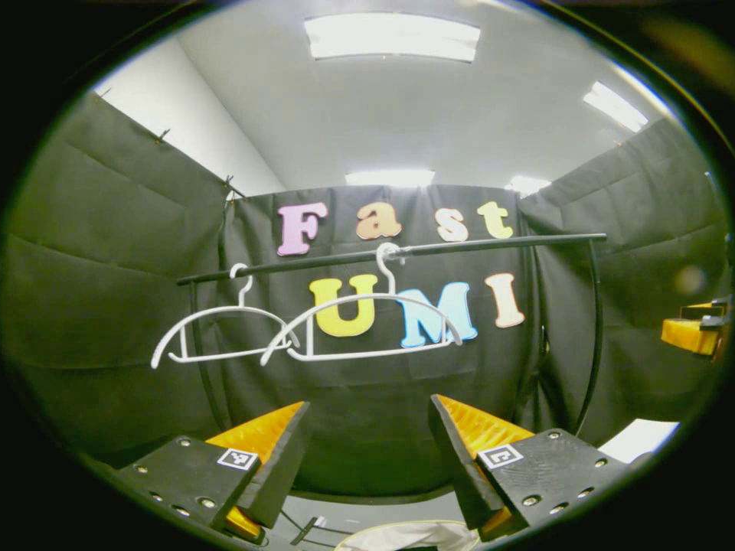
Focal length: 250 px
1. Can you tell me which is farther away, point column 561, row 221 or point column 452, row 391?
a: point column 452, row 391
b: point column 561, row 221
b: point column 561, row 221
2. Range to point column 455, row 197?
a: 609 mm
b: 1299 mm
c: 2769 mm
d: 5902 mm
b: 1299 mm
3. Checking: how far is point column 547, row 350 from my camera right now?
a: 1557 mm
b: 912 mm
b: 912 mm
